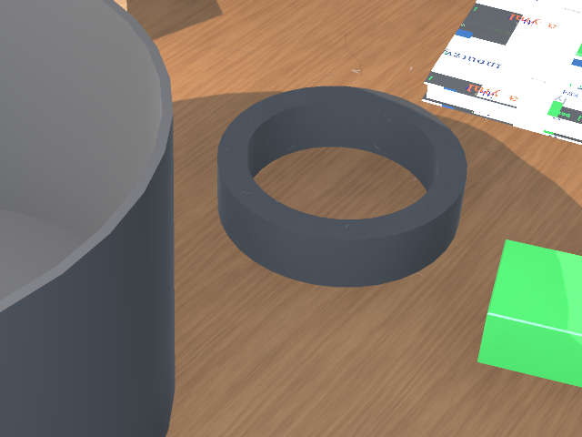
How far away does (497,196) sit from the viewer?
0.483 meters

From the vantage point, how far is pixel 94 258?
283mm

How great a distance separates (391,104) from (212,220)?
0.091 meters

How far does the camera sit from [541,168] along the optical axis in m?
0.498

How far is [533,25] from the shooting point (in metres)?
0.567

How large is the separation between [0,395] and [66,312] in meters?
0.025

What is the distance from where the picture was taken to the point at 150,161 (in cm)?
30.7

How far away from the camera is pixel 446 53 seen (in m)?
0.546

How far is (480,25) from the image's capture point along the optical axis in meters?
0.566

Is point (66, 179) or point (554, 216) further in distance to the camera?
point (554, 216)

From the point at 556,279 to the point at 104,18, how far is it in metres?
0.179

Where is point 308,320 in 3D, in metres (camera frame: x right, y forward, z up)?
(0.006, 0.425, -0.037)

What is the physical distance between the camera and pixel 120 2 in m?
0.541

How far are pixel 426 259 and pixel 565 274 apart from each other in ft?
0.186

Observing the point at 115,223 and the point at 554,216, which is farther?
the point at 554,216

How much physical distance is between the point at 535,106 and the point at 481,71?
0.109 ft

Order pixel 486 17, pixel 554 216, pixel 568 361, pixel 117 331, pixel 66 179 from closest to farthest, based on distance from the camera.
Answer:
pixel 117 331
pixel 568 361
pixel 66 179
pixel 554 216
pixel 486 17

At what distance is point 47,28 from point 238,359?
0.131 metres

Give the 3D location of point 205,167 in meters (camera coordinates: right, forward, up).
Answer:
(-0.036, 0.491, 0.022)

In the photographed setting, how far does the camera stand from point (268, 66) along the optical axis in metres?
0.551

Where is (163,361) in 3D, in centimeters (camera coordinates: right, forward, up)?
(-3.9, 35.8, -4.4)

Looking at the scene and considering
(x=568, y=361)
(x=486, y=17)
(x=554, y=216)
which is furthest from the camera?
(x=486, y=17)

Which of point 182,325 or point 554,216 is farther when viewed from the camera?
point 554,216
